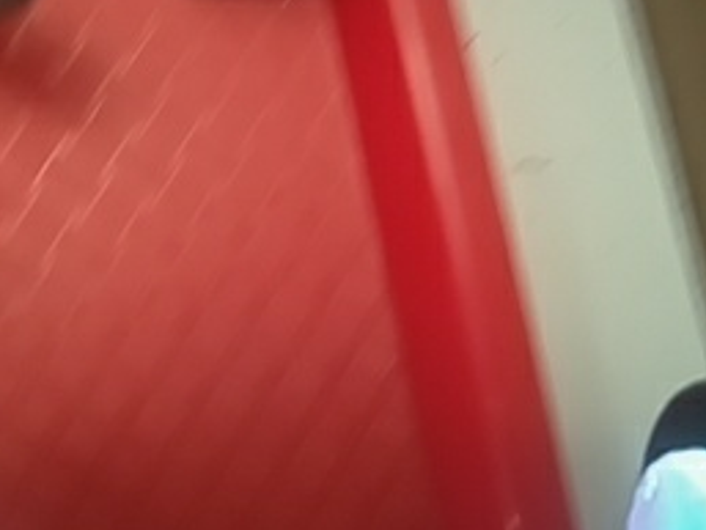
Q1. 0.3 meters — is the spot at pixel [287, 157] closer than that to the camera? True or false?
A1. true

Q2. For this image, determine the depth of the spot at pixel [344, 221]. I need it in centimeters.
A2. 15.7 centimeters

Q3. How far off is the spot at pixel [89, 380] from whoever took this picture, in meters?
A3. 0.146 meters

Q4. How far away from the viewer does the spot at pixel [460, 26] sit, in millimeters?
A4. 143 millimeters

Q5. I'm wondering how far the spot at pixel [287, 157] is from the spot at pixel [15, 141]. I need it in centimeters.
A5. 4.6 centimeters

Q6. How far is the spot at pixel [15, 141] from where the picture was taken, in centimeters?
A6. 14.4 centimeters

